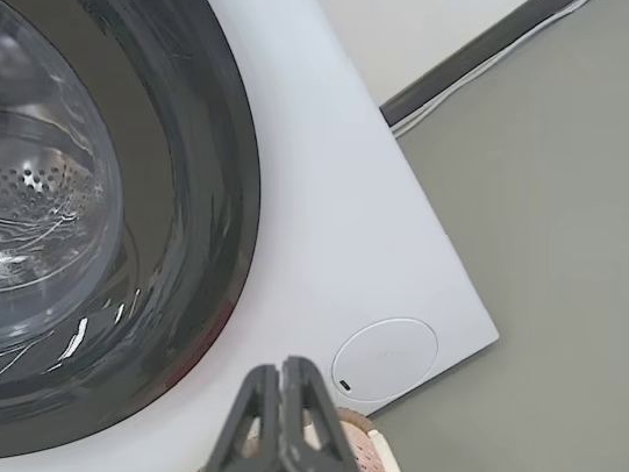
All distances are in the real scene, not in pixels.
* **distance the spot at pixel x=248, y=342 to the spot at pixel x=567, y=240:** 361 millimetres
* **viewer distance to the spot at pixel x=35, y=227:** 426 millimetres
* **sensor-to-spot at pixel x=187, y=187 distance:** 388 millimetres
